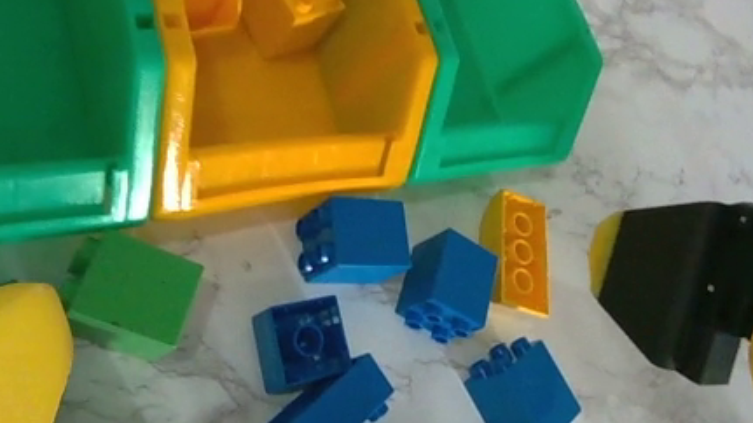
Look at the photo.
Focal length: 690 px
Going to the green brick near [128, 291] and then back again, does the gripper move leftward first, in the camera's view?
Yes
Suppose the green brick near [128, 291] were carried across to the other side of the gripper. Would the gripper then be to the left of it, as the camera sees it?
Yes
